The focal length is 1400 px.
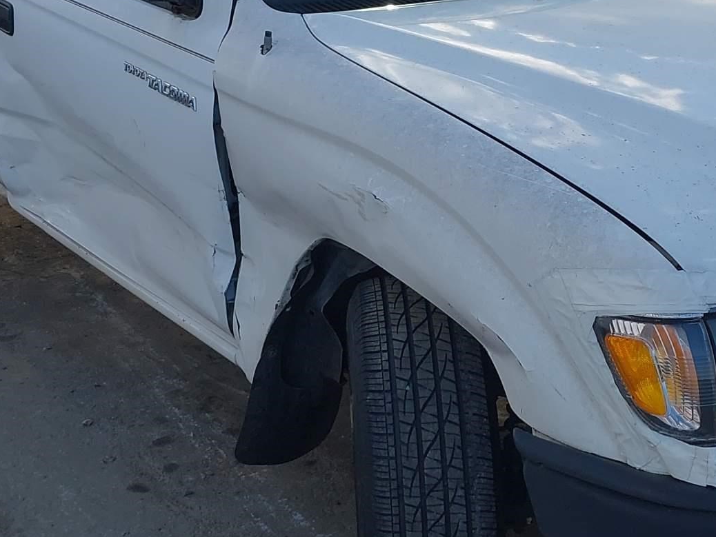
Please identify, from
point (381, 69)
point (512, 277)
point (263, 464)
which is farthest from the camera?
point (263, 464)

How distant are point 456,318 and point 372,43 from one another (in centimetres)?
66

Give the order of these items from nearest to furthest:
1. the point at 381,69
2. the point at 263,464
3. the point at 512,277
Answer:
the point at 512,277 < the point at 381,69 < the point at 263,464

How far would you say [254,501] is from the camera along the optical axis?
142 inches

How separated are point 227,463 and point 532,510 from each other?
1409 millimetres

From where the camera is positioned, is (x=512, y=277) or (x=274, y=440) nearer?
(x=512, y=277)

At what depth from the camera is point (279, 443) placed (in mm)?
3054

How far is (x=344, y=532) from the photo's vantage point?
3.42 meters

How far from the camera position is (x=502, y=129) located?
238cm

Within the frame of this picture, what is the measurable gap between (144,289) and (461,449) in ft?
4.23

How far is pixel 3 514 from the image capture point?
360 cm

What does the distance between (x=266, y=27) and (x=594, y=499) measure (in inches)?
48.5

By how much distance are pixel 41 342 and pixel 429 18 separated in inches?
85.5

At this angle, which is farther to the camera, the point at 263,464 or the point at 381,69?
the point at 263,464

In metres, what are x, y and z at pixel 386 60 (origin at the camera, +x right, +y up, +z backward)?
(0.06, 0.40, -2.68)

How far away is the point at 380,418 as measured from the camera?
253 centimetres

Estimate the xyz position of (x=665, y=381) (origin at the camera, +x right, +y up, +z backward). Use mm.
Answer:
(472, -174, -2118)

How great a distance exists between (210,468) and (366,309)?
1275 millimetres

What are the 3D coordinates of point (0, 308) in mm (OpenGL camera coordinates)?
(-1188, -131, -4861)

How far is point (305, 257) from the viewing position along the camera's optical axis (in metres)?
2.80

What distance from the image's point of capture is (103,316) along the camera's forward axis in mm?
4744

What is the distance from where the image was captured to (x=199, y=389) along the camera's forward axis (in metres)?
4.18
